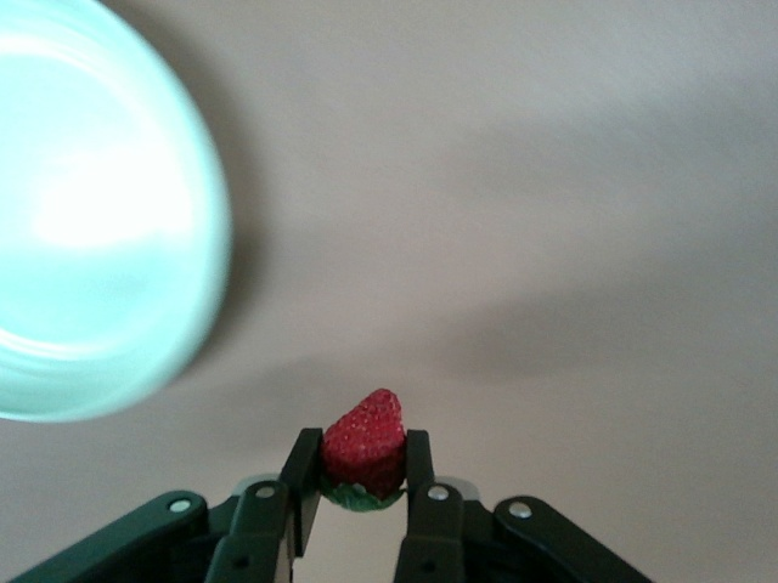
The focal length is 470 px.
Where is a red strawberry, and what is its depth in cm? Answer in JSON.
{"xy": [364, 426], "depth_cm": 14.7}
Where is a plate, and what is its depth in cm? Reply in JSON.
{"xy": [195, 284], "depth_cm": 21.2}
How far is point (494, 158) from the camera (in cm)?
21.1
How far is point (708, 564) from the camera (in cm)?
26.1
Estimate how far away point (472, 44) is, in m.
0.200
